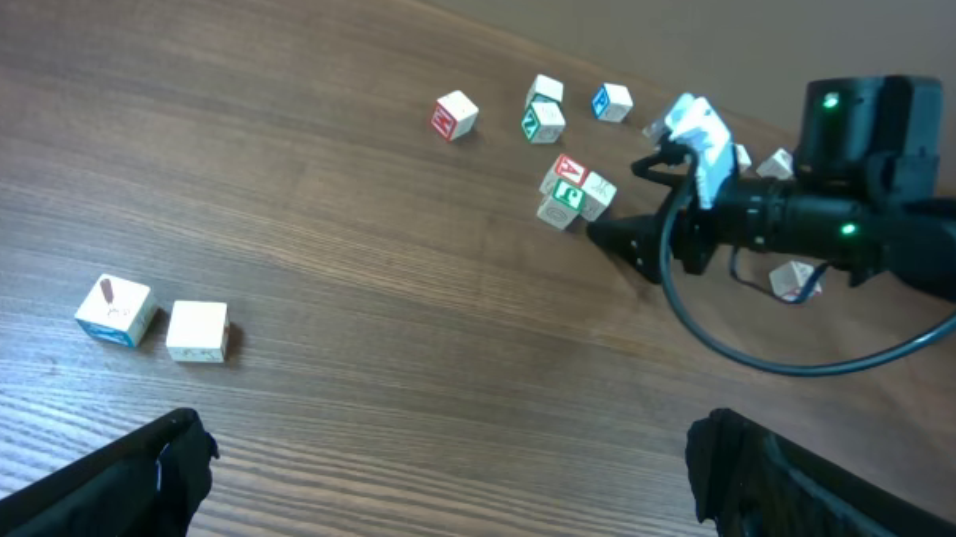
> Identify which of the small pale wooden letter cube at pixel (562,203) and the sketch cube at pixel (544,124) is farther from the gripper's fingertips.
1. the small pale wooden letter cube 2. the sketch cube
2.
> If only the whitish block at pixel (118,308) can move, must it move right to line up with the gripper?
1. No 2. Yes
2.
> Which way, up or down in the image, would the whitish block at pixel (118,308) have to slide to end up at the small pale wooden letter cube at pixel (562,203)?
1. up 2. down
1.
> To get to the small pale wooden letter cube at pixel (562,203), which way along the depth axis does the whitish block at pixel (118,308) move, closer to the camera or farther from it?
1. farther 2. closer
1.
